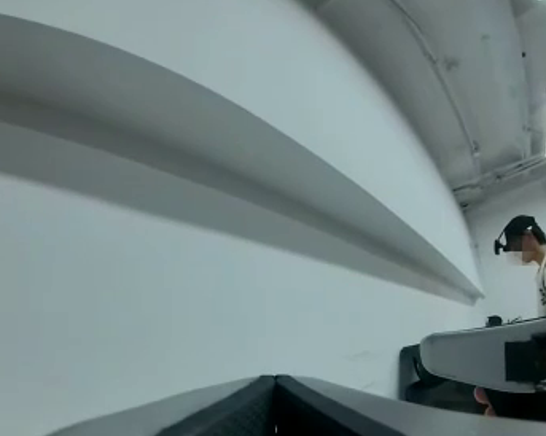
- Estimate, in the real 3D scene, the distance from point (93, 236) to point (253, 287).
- It comes to 30.3 centimeters.
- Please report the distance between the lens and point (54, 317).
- Looks like 23.4 centimeters.
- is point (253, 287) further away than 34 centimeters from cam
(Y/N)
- Y.
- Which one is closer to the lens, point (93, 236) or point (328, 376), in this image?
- Point (93, 236) is in front.
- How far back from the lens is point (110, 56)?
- Close to 27.9 centimeters.
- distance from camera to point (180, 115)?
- Roughly 39.4 centimeters from the viewpoint.
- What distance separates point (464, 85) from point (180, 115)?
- I get 301.3 centimeters.
